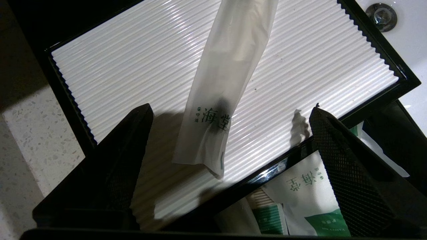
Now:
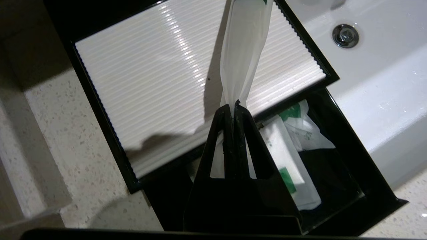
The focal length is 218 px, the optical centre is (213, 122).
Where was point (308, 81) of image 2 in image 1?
[373, 89]
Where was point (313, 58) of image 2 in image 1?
[379, 56]
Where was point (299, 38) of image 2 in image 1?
[357, 27]
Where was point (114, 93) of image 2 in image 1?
[108, 119]
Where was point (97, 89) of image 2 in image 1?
[85, 114]
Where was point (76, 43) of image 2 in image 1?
[53, 52]
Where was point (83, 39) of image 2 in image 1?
[62, 46]
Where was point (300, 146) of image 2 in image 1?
hidden
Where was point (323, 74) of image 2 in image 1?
[395, 78]
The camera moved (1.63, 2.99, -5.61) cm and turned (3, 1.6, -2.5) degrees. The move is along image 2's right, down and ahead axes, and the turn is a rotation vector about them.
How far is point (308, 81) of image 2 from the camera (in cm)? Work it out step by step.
Same point in image 1: (373, 89)
Lens distortion: small
Without the rotation = (373, 89) rotated by (-3, -1.6, 2.5) degrees = (364, 108)
Disparity in x = 364 - 308 = 56 px
Pixels from centre = 364 - 213 = 151 px
Depth = (focal length · move right - pixels from centre · move ahead) / disparity = (218 · 1.63 - 151 · (-5.61)) / 56 = (355.34 - (-847.11)) / 56 = 1202.45 / 56 = 21.5 cm
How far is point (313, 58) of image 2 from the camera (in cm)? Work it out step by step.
Same point in image 1: (379, 56)
Lens distortion: small
Without the rotation = (379, 56) rotated by (-3, -1.6, 2.5) degrees = (370, 76)
Disparity in x = 370 - 313 = 57 px
Pixels from centre = 370 - 213 = 157 px
Depth = (focal length · move right - pixels from centre · move ahead) / disparity = (218 · 1.63 - 157 · (-5.61)) / 57 = (355.34 - (-880.77)) / 57 = 1236.11 / 57 = 21.7 cm
